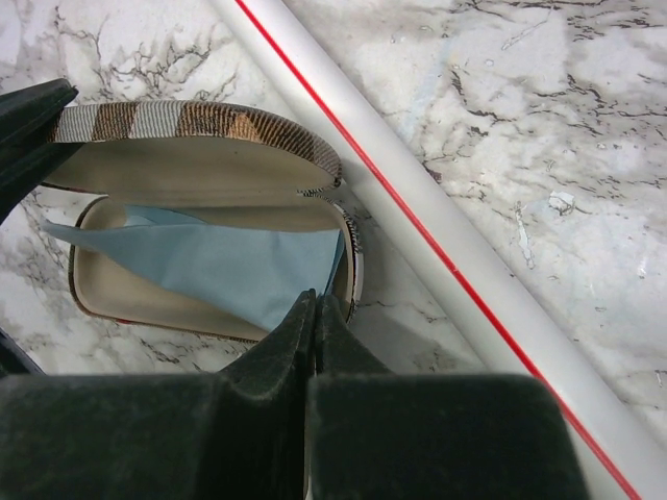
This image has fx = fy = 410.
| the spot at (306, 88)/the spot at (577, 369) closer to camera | the spot at (577, 369) |
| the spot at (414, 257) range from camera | 13.5 cm |
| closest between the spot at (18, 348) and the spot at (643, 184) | the spot at (643, 184) |
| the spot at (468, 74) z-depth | 15.3 cm |
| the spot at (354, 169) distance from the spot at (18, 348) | 28.1 cm |
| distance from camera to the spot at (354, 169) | 14.3 cm |
